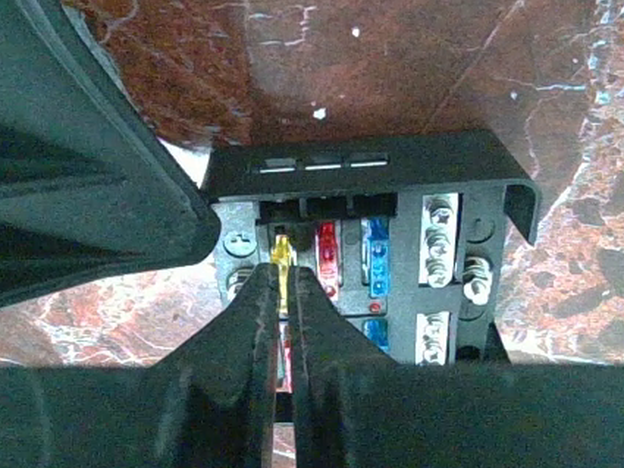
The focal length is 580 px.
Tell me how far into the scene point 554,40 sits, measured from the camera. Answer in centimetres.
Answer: 15.4
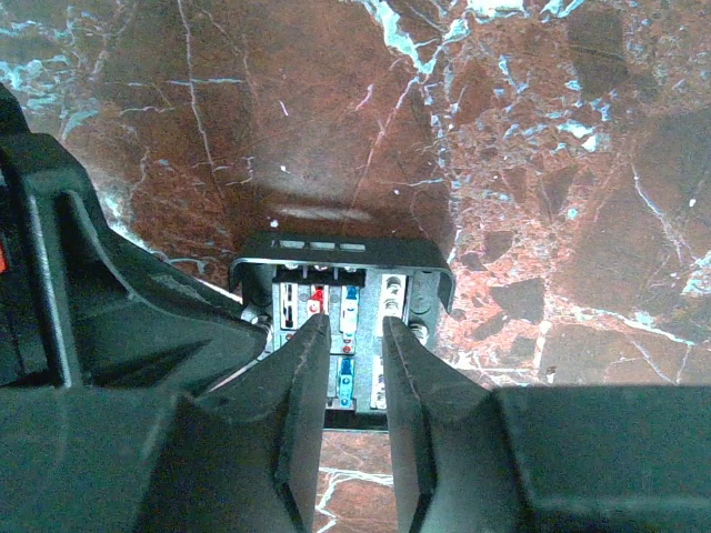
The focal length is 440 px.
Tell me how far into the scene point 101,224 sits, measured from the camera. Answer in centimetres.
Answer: 8.5
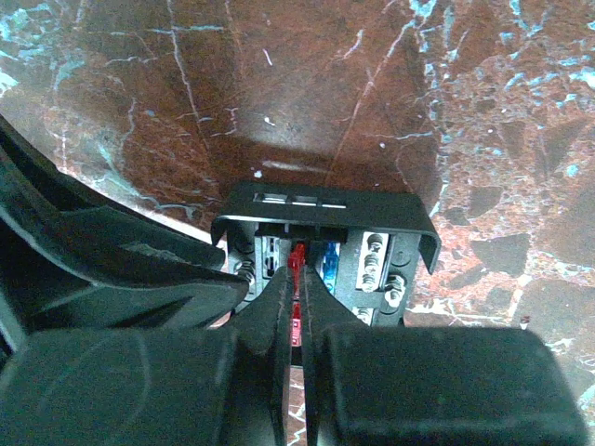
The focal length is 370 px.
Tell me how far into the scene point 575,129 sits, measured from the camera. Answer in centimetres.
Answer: 14.1
